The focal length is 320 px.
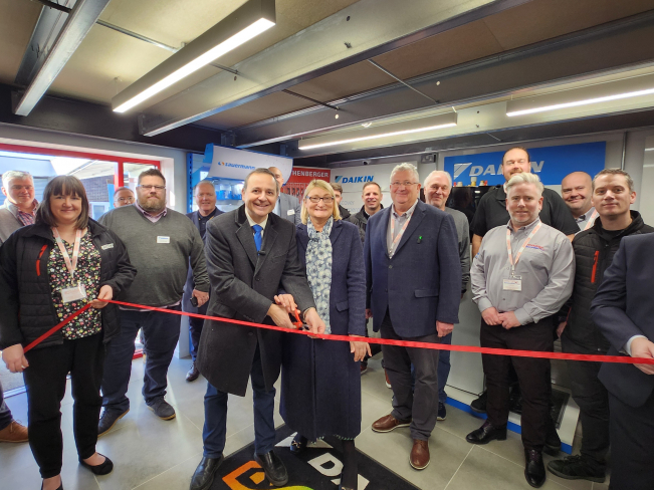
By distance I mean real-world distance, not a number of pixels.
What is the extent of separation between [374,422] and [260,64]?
3.32 metres

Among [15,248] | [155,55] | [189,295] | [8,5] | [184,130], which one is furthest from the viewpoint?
[184,130]

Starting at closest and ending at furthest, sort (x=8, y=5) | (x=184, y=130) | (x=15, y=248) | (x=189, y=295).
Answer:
(x=15, y=248) → (x=8, y=5) → (x=189, y=295) → (x=184, y=130)

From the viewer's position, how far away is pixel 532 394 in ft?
7.36

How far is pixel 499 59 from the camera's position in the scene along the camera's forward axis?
2.95 m

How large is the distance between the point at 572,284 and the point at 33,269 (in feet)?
10.7

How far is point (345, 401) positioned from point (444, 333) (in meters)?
0.87

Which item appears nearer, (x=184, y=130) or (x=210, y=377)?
(x=210, y=377)

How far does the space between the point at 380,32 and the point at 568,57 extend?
70.4 inches

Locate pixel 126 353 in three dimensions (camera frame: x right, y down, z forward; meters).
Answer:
(-1.70, 0.92, 2.64)

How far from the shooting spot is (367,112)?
163 inches

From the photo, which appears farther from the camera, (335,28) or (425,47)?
(425,47)

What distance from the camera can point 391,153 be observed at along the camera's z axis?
731cm

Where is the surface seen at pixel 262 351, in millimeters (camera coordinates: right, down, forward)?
(-385, 630, 1885)

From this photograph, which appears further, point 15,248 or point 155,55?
point 155,55

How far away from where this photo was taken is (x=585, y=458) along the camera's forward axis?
7.43 feet

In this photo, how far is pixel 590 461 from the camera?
7.36 ft

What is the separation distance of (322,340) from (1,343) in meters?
1.72

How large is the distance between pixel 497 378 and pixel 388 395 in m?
1.17

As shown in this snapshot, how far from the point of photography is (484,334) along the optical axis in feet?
8.06

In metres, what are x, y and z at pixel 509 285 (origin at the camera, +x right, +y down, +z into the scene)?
(1.24, 0.27, 2.23)

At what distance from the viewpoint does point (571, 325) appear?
7.38 ft

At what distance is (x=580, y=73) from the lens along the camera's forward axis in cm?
275
